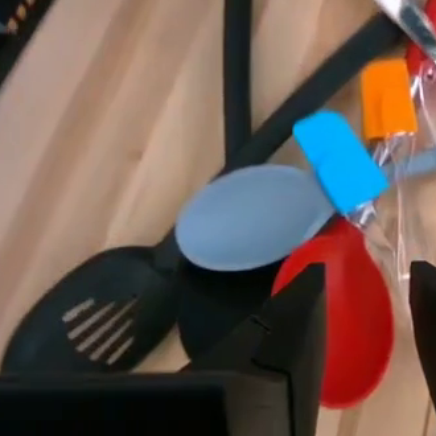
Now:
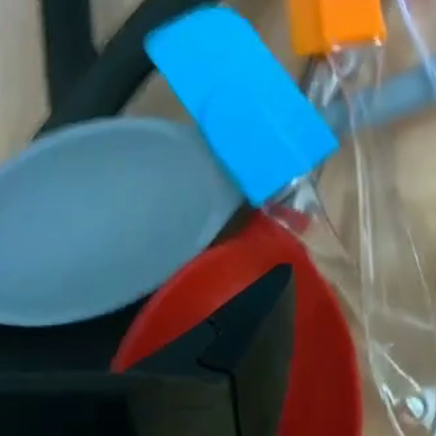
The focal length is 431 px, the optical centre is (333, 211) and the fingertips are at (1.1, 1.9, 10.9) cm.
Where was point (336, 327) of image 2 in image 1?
[381, 288]
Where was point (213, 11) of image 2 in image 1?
[327, 114]
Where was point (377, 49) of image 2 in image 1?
[411, 137]
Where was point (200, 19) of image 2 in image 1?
[323, 118]
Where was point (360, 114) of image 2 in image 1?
[401, 171]
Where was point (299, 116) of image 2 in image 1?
[367, 170]
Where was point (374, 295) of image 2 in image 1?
[403, 271]
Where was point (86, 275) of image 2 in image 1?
[249, 247]
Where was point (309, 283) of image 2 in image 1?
[366, 260]
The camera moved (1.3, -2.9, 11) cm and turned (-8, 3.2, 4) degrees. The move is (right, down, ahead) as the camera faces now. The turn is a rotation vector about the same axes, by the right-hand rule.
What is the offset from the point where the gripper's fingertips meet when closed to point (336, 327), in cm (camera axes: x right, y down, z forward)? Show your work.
Match in image 1: (381, 288)
Lens distortion: small
Without the rotation = (381, 288) rotated by (8, -3.2, -4) degrees = (359, 224)
Parallax in y = 224 - 327 = -103 px
Pixels from centre = 224 - 211 = 13 px
Depth = (focal length · move down - pixels from centre · move ahead) / parallax = (431 · (-2.9) - 13 · 11) / (-103) = (-1249.9 - 143) / (-103) = -1392.9 / (-103) = 13.5 cm
Right of the camera = (x - centre x) · depth / focal length = (336 - 333) · 13.5 / 431 = 0.1 cm
Down from the camera = (y - centre y) · depth / focal length = (327 - 211) · 13.5 / 431 = 3.6 cm
Offset = (right, down, depth) - fingertips = (0.1, 3.6, 13.5) - (1.1, 1.9, 10.9) = (-1.0, 1.7, 2.6) cm
Between the fingers? no
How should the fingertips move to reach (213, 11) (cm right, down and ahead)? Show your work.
Match in image 1: (327, 114)
Lens distortion: small
Without the rotation = (327, 114) rotated by (8, -3.2, -4) degrees = (293, 49)
Parallax in x = 293 - 213 = 80 px
Pixels from centre = 293 - 333 = -40 px
Depth = (focal length · move right - pixels from centre · move ahead) / parallax = (431 · 1.3 - (-40) · 11) / 80 = (560.3 - (-440)) / 80 = 1000.3 / 80 = 12.5 cm
Right of the camera = (x - centre x) · depth / focal length = (213 - 333) · 12.5 / 431 = -3.5 cm
Down from the camera = (y - centre y) · depth / focal length = (11 - 211) · 12.5 / 431 = -5.8 cm
Offset = (right, down, depth) - fingertips = (-3.5, -5.8, 12.5) - (1.1, 1.9, 10.9) = (-4.6, -7.7, 1.6) cm
Between the fingers? no
